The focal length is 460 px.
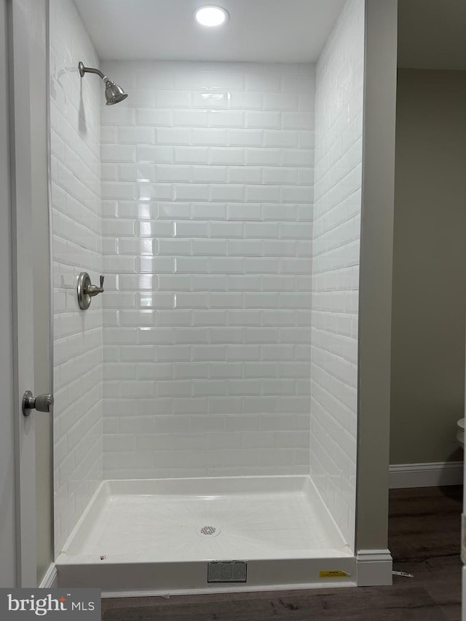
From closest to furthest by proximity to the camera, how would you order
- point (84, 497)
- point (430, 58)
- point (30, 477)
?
1. point (30, 477)
2. point (84, 497)
3. point (430, 58)

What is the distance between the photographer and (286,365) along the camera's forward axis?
2.77 m

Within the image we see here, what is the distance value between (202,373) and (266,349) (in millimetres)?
411

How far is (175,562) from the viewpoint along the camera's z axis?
6.31ft

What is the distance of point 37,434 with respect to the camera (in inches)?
66.2

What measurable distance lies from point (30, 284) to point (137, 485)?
73.9 inches

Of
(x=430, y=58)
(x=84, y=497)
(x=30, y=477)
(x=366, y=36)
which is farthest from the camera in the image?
(x=430, y=58)

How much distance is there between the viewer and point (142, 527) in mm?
2389

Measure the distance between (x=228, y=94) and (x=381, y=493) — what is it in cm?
227

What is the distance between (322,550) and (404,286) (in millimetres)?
1705

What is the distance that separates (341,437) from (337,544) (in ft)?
1.64

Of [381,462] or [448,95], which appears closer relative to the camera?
[381,462]

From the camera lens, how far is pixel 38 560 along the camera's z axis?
1.72 metres

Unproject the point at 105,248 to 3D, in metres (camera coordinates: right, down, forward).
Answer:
(-0.74, -0.36, 2.67)

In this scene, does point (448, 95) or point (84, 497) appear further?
point (448, 95)

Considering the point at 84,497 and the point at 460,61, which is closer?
the point at 84,497

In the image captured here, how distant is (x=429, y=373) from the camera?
303cm

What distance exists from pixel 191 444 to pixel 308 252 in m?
1.36

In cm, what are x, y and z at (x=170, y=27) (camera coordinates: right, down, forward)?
(-31, -143, 230)

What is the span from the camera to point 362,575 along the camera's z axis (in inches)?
76.5

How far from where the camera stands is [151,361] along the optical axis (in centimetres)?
272

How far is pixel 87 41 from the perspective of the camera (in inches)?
92.7

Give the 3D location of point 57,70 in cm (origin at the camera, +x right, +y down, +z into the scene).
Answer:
(-73, -101, 191)
